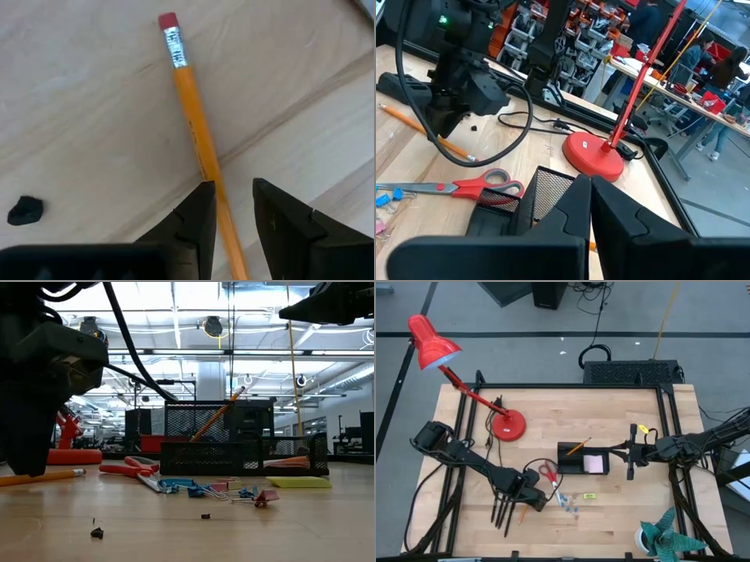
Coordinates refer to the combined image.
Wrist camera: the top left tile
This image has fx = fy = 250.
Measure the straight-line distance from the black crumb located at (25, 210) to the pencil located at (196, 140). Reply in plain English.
7.9 cm or so.
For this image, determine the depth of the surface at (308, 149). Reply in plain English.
Maybe 11.5 cm.
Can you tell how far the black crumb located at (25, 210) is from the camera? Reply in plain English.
The camera is 11.3 cm from the black crumb located at (25, 210).
